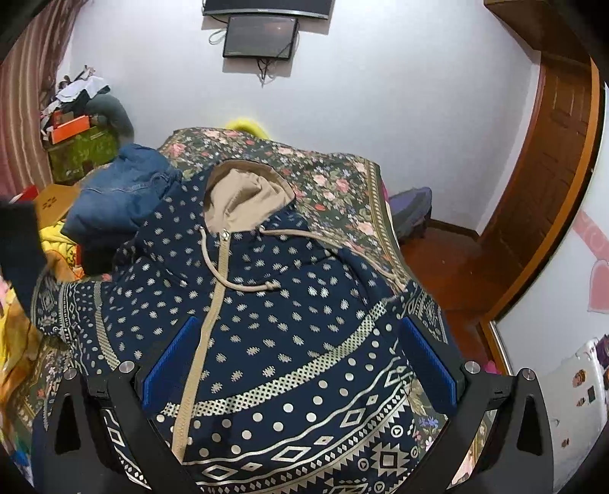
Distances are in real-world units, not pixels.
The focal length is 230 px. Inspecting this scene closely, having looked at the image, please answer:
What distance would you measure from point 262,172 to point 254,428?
1.589ft

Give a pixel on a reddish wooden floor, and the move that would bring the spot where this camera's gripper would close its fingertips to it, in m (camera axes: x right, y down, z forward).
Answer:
(449, 274), offset (0.977, 0.113, 1.149)

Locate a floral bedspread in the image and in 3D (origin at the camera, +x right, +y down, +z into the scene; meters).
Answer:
(335, 182), at (0.111, -0.200, 0.661)

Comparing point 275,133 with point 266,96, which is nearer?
point 266,96

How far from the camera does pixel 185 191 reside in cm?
35.1

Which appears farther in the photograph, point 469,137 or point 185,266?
point 469,137

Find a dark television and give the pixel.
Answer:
[268,7]

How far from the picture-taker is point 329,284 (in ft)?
0.967

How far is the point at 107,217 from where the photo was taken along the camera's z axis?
28.0 centimetres

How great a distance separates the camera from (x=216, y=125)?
4.155ft

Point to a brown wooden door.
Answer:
(551, 151)

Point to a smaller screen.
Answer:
[261,36]

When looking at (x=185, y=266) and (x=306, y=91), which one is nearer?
(x=185, y=266)

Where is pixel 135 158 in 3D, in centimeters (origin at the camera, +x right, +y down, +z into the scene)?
(-33.6, -19.2, 37.7)

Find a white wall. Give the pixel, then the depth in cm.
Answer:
[380, 95], 112.2 cm

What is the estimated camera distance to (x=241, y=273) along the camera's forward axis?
312 mm

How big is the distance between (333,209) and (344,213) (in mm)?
32

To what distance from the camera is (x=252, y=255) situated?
323 mm

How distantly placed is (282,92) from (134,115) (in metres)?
1.048

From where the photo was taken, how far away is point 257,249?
0.324 m

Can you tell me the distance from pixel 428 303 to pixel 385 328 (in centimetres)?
13.9

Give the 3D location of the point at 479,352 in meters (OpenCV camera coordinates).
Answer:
(0.916, 0.514, 0.837)

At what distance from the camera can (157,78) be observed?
1.001 meters
